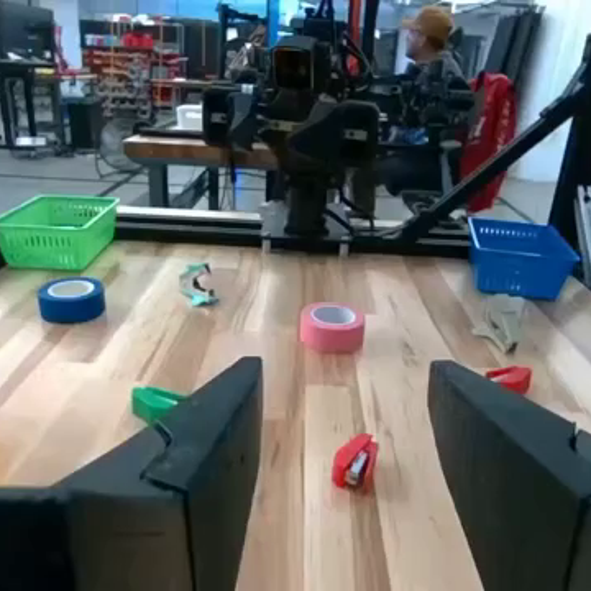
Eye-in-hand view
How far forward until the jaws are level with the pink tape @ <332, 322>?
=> 15 in.
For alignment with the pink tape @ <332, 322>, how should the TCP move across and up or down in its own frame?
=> 1 in to the right; 5 in down.
